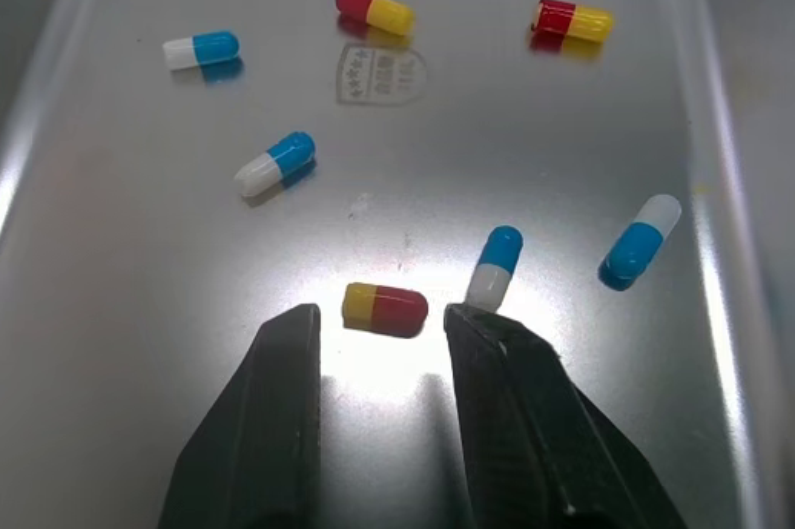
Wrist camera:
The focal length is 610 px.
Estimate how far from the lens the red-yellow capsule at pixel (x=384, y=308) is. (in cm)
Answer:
12
